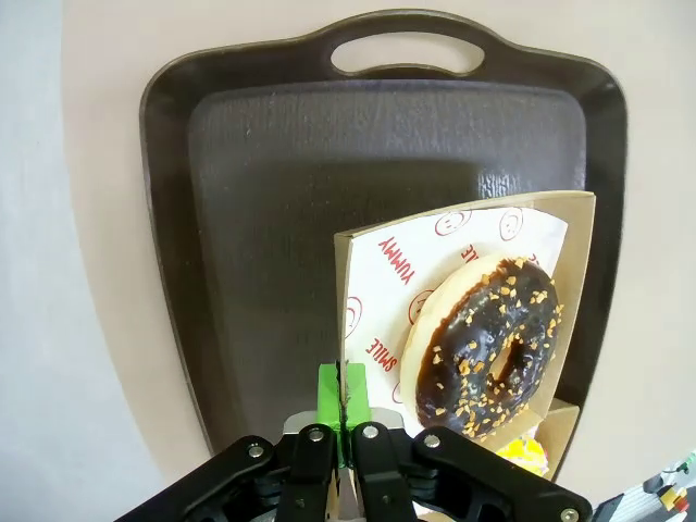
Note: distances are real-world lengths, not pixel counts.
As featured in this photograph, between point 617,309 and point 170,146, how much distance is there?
0.342 meters

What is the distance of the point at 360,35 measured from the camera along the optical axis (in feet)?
0.566

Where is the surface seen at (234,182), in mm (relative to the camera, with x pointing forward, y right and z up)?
(211, -64, 47)

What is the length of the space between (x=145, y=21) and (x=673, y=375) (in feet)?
1.830

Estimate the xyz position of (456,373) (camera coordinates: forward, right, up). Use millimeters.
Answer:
(143, 41, -41)

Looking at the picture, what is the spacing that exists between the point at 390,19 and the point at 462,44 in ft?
0.179

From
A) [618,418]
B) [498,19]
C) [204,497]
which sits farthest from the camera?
[618,418]

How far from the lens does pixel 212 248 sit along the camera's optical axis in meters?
0.222

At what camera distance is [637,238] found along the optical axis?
25.0 cm

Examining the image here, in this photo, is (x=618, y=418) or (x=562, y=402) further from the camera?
(x=618, y=418)

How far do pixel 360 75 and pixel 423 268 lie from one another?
0.119m

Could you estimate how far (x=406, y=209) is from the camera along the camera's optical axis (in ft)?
0.738

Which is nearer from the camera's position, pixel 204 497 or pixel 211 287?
pixel 204 497

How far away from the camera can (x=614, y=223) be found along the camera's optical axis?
0.712 ft

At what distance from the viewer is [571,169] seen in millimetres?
225

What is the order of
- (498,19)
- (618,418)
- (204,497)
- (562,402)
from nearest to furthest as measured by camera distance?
1. (204,497)
2. (498,19)
3. (562,402)
4. (618,418)

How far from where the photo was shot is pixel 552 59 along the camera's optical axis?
0.607 feet

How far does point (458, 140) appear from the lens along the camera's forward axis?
0.706 feet

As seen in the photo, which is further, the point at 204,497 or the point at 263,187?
the point at 263,187

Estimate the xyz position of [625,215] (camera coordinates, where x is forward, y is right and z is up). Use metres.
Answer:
(0.243, 0.209, 0.038)

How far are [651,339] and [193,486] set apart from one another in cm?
38.3

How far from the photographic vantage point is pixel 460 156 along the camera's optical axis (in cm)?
21.8

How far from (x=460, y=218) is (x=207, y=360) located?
18.0 centimetres
